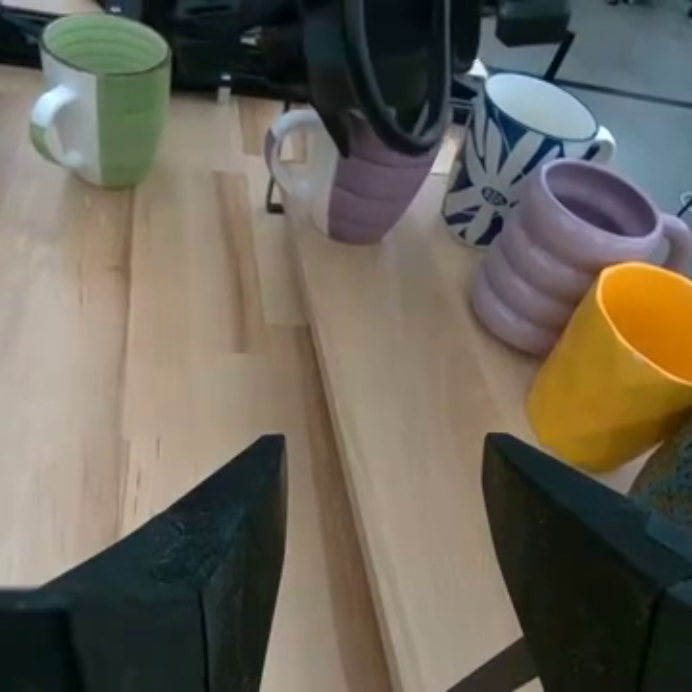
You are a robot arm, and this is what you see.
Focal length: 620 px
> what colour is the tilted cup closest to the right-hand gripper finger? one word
yellow
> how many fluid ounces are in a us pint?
16 fluid ounces
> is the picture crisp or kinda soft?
kinda soft and blurry
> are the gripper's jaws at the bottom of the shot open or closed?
open
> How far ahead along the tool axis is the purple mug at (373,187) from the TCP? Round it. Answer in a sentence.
The along-axis distance from the fingertips to the purple mug at (373,187) works out to 32 cm.
